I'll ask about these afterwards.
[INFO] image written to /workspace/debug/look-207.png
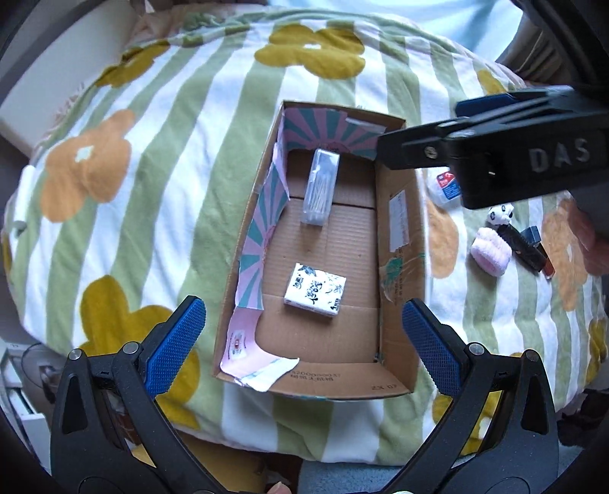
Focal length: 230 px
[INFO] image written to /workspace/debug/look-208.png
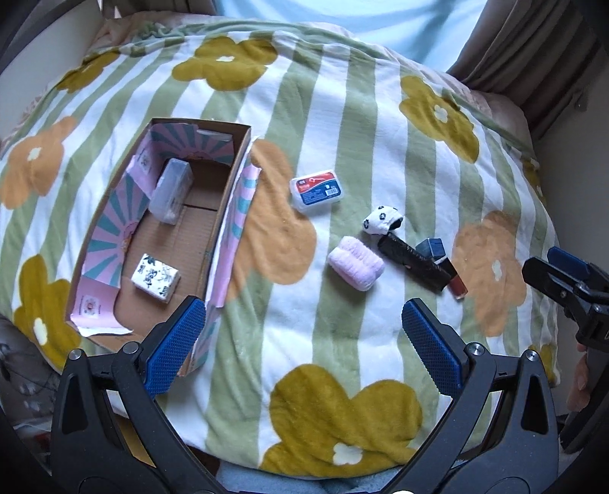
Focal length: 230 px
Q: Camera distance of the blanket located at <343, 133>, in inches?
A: 14.4
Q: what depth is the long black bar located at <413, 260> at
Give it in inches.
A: 12.0
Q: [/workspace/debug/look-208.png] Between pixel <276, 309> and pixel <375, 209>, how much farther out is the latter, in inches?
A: 2.4
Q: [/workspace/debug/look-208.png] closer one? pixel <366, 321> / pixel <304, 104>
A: pixel <366, 321>
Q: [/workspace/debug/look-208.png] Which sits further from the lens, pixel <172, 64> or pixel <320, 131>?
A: pixel <172, 64>
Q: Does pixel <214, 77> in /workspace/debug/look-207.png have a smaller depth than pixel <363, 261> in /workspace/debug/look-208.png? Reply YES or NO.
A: NO
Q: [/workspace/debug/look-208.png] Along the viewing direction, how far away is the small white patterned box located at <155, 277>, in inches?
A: 9.6
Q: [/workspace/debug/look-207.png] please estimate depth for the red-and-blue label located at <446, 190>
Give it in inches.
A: 11.1
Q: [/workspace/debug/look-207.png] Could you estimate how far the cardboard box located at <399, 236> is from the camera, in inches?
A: 8.5
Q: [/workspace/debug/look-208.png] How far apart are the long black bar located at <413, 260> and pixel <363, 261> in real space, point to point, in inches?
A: 3.2
